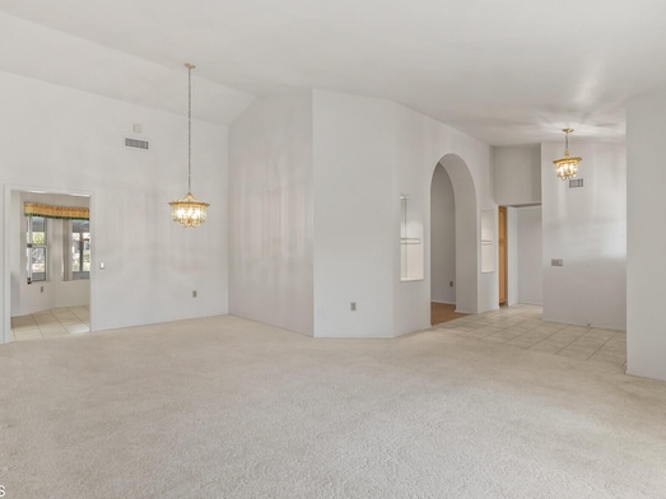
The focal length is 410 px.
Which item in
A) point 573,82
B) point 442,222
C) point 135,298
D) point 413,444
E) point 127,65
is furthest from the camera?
point 442,222

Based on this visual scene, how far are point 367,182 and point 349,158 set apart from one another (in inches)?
17.3

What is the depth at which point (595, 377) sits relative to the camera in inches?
168

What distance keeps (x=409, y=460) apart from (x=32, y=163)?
621cm

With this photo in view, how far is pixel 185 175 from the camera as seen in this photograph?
7159mm

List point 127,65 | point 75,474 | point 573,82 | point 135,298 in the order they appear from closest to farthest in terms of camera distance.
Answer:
1. point 75,474
2. point 573,82
3. point 127,65
4. point 135,298

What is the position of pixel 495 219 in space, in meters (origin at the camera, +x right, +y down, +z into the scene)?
(3.41, -0.63, 8.59)

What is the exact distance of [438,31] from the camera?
3.69 m

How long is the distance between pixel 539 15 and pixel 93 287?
657cm

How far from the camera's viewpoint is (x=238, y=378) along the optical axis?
4.05 m

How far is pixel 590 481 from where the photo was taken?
93.0 inches

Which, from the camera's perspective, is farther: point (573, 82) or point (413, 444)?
point (573, 82)

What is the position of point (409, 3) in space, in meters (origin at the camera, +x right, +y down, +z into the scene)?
(0.62, -2.01, 3.29)

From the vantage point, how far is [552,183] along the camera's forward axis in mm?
7407

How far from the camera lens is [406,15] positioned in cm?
349

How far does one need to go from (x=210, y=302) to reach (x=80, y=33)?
464 centimetres

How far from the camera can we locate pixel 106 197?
20.7 feet

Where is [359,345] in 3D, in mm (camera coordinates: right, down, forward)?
(349, 1275, 5412)

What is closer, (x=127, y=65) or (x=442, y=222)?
(x=127, y=65)

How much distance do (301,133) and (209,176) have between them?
93.5 inches

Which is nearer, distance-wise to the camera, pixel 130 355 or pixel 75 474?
pixel 75 474

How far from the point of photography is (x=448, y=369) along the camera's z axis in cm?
441

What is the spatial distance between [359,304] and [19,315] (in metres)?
7.02
